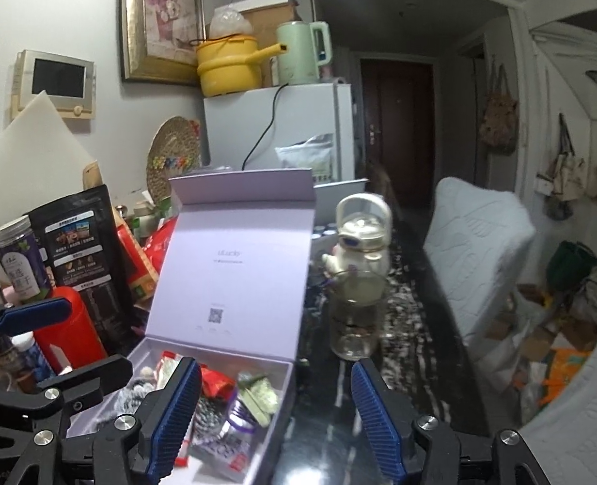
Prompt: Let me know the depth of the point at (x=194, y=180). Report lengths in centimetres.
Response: 43.1 centimetres

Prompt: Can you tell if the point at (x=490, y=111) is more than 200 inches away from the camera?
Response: no

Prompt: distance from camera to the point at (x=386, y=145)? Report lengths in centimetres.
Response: 359.2 centimetres

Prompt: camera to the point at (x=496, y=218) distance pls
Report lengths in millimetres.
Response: 520 millimetres

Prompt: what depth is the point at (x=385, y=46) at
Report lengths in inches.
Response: 112.3 inches

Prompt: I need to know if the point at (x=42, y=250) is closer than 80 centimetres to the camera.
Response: yes

